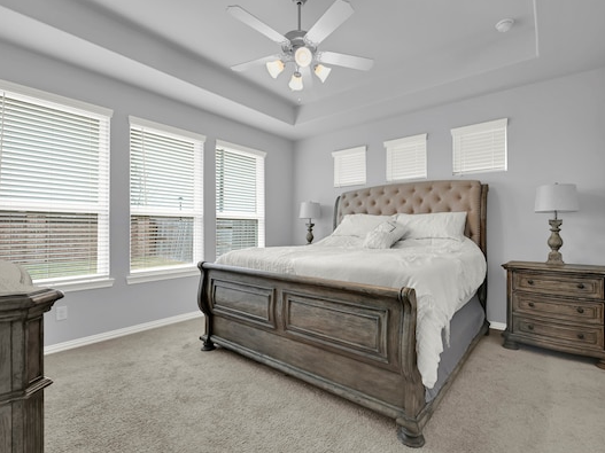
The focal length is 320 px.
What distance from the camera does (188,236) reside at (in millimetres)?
4365

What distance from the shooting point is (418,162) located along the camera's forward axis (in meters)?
4.22

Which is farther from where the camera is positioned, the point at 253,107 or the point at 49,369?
the point at 253,107

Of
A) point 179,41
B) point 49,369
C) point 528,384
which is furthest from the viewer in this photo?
point 179,41

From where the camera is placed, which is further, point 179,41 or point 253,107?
point 253,107

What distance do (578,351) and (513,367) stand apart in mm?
600

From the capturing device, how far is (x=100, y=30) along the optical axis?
9.78ft

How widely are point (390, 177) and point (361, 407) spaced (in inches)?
126

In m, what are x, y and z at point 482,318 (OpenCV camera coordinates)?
(1.96, 0.99, 3.34)

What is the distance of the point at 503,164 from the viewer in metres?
3.57

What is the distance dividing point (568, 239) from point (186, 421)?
3.78 meters

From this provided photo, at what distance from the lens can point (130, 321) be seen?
3.71m

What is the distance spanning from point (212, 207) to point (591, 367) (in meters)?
4.42

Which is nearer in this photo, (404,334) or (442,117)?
(404,334)

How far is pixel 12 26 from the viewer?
2.75m

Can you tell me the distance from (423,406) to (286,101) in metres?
4.30

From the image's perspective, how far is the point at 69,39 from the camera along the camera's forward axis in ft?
9.48

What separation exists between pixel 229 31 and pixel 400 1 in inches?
63.4

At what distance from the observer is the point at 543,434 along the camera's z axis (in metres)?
1.72

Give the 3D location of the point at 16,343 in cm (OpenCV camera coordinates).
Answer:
(-56, 23, 67)

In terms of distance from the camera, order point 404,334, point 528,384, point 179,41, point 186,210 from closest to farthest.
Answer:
point 404,334 → point 528,384 → point 179,41 → point 186,210

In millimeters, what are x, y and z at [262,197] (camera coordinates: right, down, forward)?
(-641, -470, 5333)

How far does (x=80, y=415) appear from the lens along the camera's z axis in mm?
2091
